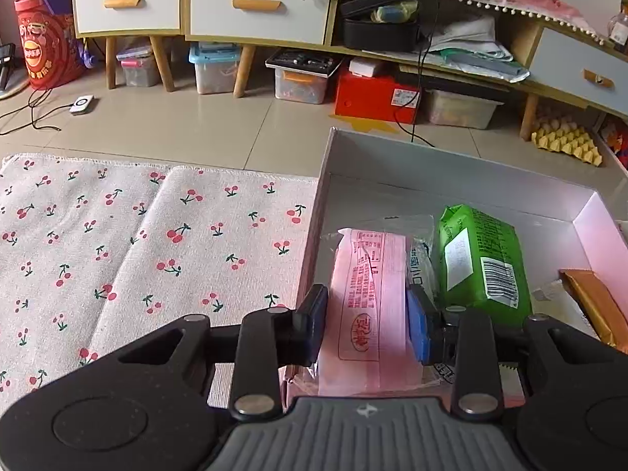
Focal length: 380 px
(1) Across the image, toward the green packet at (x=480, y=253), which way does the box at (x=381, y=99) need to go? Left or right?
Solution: right
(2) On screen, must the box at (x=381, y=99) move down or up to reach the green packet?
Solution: down
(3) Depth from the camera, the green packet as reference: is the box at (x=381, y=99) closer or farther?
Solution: farther
